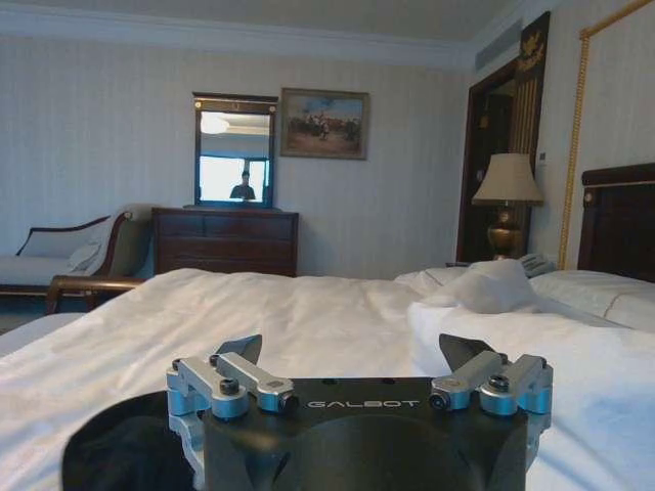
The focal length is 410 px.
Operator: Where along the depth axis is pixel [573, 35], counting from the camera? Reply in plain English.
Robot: It's about 7.7ft away.
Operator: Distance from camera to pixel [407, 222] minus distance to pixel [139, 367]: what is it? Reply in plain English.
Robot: Looks like 10.1ft.
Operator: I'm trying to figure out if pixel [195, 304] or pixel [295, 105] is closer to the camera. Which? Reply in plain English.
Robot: Pretty sure it's pixel [195, 304].
